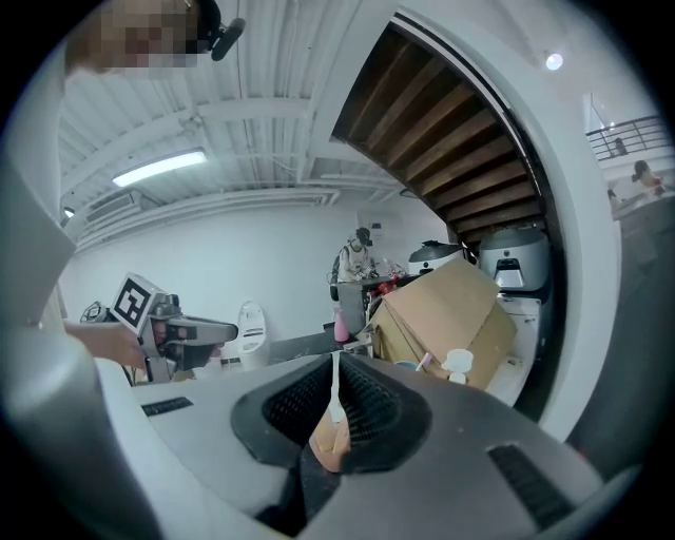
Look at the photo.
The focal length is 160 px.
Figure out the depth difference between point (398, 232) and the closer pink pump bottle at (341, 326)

Around 2.44m deeper.

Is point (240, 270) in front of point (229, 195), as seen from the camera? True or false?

false

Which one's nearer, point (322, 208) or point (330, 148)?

Point (330, 148) is closest.

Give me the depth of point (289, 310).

About 2.49m from the camera.

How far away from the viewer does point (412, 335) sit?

Close to 0.42m.

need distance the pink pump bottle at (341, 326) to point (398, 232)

Around 3.01m.

